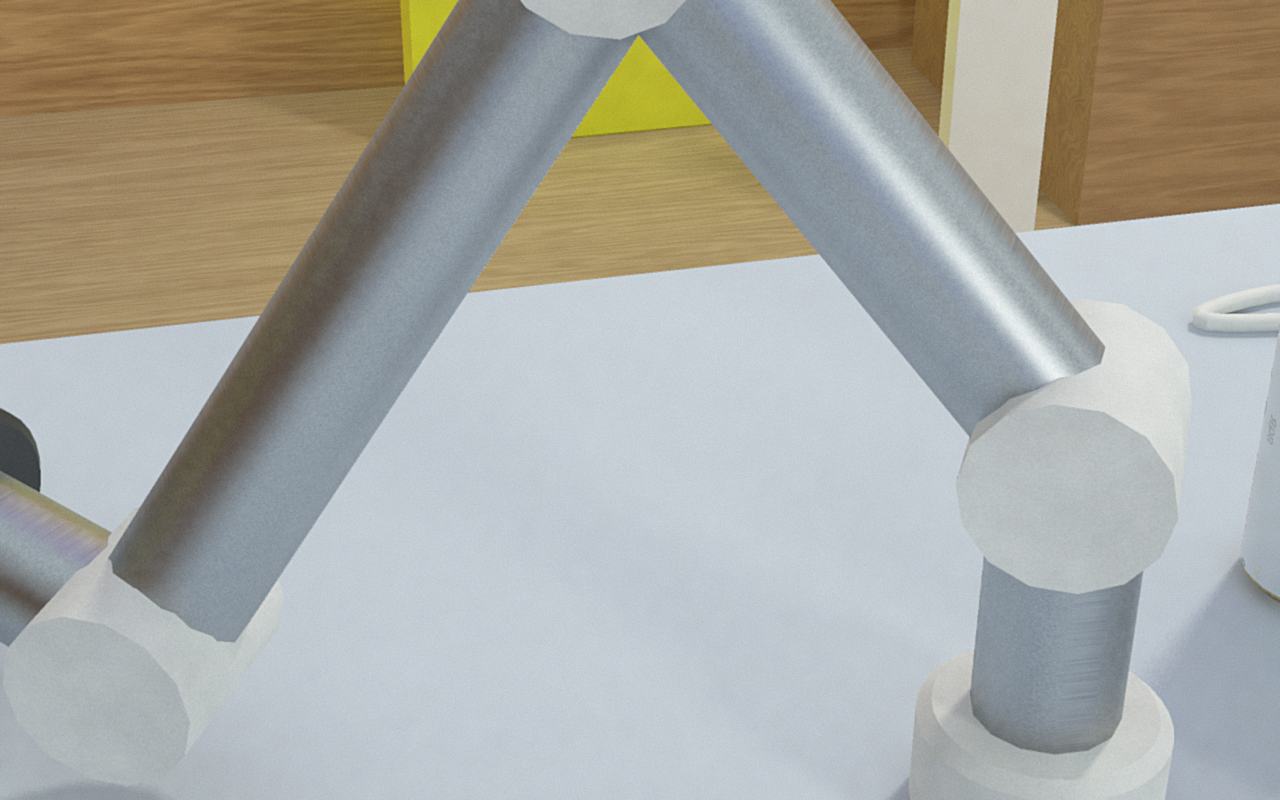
The depth of the point at 309,743 is 601 mm.
Between the point at 809,486 and the point at 1072,453, the nearer to the camera turns out to be the point at 1072,453.
From the point at 151,102 to the point at 309,743 it is 2543 mm.
